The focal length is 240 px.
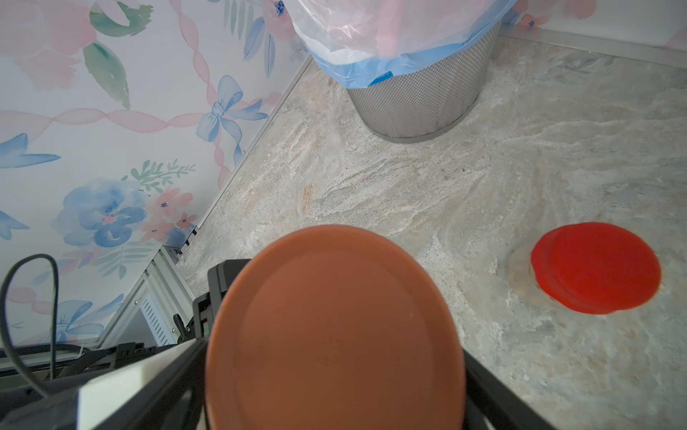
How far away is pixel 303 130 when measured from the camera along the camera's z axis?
527 mm

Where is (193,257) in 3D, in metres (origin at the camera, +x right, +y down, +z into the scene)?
(-0.310, 0.091, 0.556)

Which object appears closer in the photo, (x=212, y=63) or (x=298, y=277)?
(x=298, y=277)

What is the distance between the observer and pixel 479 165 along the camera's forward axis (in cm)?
37.0

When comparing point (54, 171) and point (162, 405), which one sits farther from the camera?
point (54, 171)

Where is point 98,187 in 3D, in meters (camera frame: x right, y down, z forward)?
(-0.429, -0.049, 0.449)

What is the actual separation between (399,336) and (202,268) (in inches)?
21.87

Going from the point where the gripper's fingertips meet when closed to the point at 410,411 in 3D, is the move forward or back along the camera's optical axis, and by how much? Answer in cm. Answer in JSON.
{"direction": "back", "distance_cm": 2.6}

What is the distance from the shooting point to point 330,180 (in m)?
0.468

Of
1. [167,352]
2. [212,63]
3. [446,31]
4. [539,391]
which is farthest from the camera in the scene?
[212,63]

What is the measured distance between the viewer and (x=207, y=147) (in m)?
0.564

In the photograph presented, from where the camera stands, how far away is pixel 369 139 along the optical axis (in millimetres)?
459

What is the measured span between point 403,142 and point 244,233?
0.362 metres

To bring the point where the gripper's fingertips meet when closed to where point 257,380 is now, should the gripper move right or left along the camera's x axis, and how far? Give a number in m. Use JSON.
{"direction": "left", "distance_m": 0.022}

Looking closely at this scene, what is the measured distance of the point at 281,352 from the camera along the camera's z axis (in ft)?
0.247

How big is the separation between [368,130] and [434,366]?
0.442 meters

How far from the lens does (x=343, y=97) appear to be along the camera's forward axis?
51.1 centimetres

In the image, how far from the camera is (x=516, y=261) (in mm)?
320

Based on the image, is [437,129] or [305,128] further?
[305,128]

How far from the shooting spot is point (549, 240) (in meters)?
0.217

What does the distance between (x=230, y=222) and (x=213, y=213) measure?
6.3cm

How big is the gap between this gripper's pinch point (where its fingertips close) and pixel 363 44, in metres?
0.244

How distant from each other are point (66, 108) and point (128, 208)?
7.70 inches

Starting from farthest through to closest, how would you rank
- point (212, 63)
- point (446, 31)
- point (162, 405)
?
point (212, 63), point (446, 31), point (162, 405)

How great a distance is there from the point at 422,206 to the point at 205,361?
36.3cm

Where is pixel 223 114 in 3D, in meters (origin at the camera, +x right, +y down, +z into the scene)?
(-0.241, -0.217, 0.554)

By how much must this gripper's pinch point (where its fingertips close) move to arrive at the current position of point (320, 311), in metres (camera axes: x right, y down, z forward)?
(-0.003, -0.022, -0.018)
